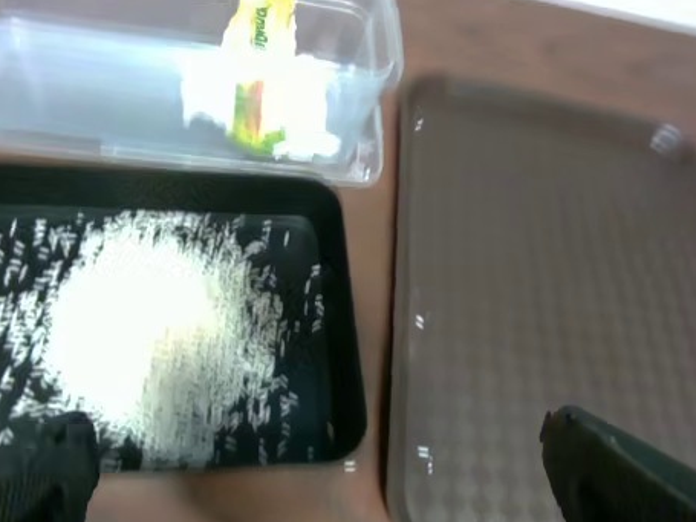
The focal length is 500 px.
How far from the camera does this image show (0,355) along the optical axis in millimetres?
274

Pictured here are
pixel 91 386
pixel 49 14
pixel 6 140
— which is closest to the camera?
pixel 91 386

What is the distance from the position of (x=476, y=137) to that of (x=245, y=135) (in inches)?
8.38

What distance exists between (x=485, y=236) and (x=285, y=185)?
0.17 meters

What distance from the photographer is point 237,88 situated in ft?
1.04

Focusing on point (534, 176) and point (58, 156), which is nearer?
point (58, 156)

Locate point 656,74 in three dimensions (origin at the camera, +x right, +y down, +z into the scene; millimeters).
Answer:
(344, -209, 572)

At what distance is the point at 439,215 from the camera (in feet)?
1.31

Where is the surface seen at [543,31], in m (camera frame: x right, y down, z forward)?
(0.218, -0.257, 0.567)

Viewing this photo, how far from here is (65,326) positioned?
0.29 meters

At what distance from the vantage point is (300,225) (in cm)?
36.4

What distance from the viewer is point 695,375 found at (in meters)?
0.38

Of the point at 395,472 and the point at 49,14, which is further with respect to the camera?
the point at 49,14

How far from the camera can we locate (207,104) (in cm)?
33.1

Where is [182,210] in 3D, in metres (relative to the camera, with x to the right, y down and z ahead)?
(-0.118, -0.036, 0.347)

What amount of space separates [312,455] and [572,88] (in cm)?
45.3

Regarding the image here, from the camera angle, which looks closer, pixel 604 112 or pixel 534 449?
pixel 534 449

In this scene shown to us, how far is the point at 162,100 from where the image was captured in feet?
1.06

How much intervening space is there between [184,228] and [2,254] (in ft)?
0.38

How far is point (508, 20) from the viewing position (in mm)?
562

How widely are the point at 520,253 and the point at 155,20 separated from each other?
364mm

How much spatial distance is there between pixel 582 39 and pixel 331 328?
475 mm

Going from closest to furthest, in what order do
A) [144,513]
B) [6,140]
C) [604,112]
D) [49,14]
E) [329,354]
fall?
[144,513], [329,354], [6,140], [49,14], [604,112]
